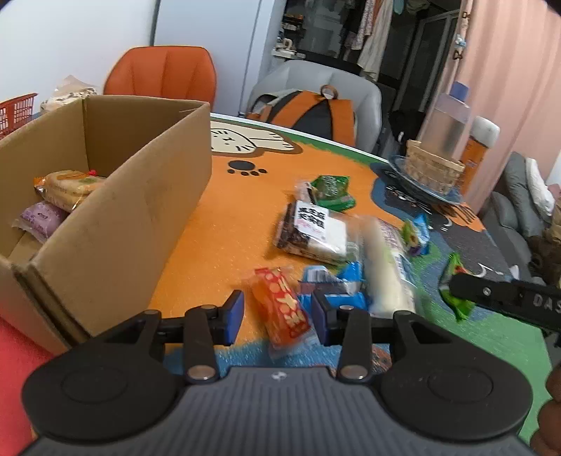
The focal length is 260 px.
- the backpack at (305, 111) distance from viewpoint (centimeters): 74.4
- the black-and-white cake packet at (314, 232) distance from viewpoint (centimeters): 21.9
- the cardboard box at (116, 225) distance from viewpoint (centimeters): 9.7
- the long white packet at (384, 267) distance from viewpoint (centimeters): 20.0
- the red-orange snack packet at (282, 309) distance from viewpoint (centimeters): 14.8
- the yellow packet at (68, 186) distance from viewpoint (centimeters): 14.9
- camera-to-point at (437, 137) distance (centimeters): 34.5
